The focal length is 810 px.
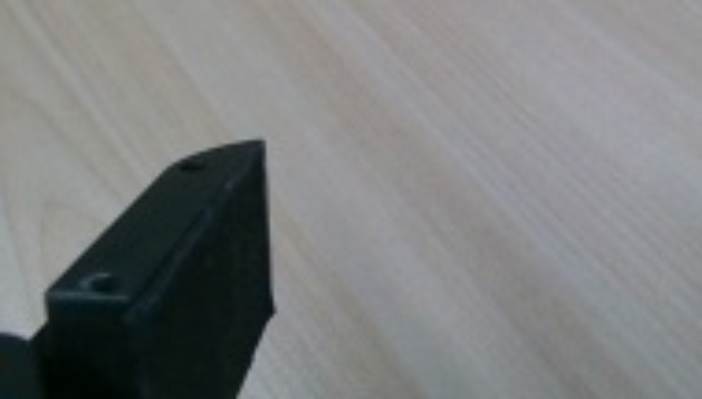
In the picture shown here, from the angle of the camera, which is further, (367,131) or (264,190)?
(367,131)

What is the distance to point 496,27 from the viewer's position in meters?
0.180

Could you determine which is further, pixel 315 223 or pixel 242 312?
pixel 315 223

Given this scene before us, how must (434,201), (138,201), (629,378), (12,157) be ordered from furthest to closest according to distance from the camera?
(12,157), (434,201), (629,378), (138,201)

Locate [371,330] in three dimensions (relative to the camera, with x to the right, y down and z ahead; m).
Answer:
(0.004, 0.023, 0.144)

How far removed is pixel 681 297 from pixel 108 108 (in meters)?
0.126

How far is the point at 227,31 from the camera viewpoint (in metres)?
0.193

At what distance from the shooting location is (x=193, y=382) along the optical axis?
3.16 inches

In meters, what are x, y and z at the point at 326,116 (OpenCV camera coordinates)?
(-0.005, -0.018, 0.173)

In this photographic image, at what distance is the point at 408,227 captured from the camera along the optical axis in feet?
0.507

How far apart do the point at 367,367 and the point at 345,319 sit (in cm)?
1.0

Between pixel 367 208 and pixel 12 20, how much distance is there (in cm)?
10.9

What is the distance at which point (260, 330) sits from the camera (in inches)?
4.06

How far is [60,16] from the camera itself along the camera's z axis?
20.4 centimetres

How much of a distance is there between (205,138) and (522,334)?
79mm

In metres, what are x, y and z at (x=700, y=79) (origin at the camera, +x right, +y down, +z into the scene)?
(0.074, -0.025, 0.162)

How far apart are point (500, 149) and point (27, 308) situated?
0.094 metres

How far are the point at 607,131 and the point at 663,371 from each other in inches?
2.00

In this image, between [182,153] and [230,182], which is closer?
[230,182]

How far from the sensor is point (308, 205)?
16.1 cm

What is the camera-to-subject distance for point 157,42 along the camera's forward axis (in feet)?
0.637

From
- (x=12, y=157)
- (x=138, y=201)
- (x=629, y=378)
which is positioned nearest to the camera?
(x=138, y=201)

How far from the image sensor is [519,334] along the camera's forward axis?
0.139 meters
